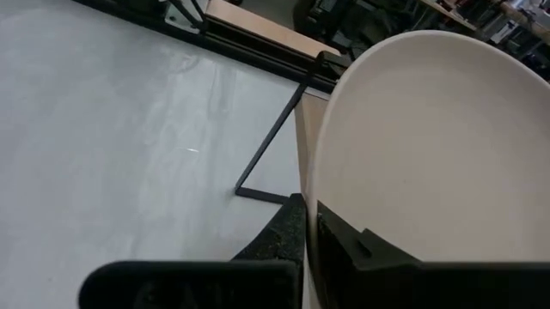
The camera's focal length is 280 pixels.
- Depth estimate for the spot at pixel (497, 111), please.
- Depth: 16.8 cm.
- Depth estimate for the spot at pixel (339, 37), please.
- Depth: 246.7 cm.
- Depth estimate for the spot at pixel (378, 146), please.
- Depth: 14.5 cm.
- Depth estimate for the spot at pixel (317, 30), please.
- Depth: 241.2 cm.
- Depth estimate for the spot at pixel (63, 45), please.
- Depth: 30.3 cm.
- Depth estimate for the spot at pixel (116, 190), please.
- Depth: 24.2 cm.
